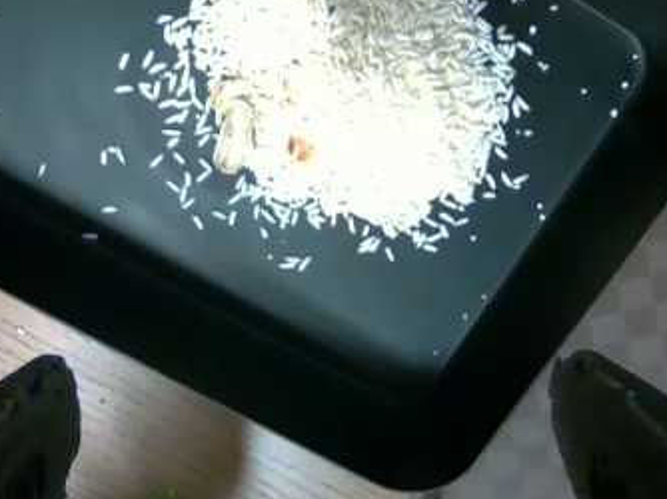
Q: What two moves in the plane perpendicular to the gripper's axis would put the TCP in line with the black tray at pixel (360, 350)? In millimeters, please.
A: The gripper should go 20 mm right and 108 mm down.
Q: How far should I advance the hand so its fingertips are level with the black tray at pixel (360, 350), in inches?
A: The black tray at pixel (360, 350): 4.9 in.
